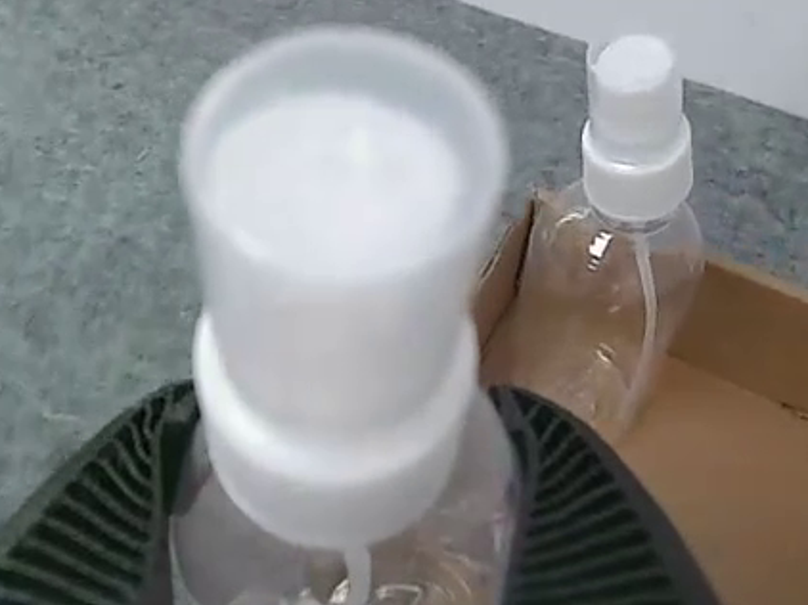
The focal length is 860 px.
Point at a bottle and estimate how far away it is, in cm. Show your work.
Position in the image: (590, 345)
Edge pixels: (538, 206), (703, 262)
Size in pixels = sqrt((703 - 538)**2 + (262 - 206)**2) = 174 px
Actual size ~ 5.1 cm
Depth = focal length * actual size / size in pixels = 860 * 5.1 / 174 = 25.2 cm
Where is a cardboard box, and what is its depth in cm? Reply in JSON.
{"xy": [789, 441], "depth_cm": 26.9}
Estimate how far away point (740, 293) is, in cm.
25.4
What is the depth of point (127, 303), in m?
0.315
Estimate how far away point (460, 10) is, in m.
0.410
